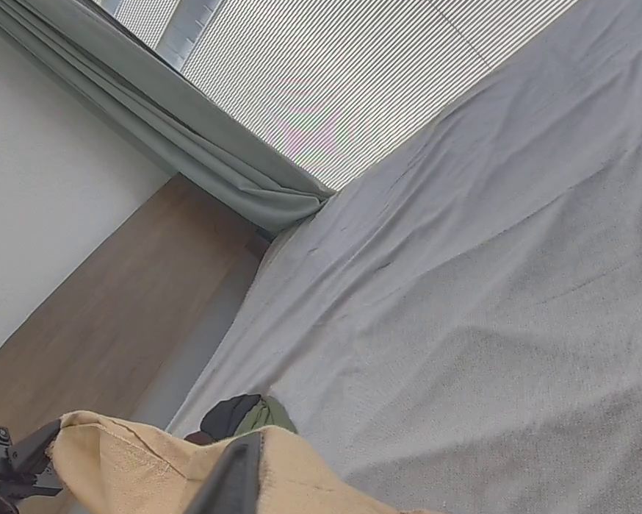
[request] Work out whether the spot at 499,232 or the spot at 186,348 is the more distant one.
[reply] The spot at 186,348.
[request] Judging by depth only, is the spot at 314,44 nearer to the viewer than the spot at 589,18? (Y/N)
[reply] N.
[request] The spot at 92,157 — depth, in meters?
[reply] Roughly 1.234m.
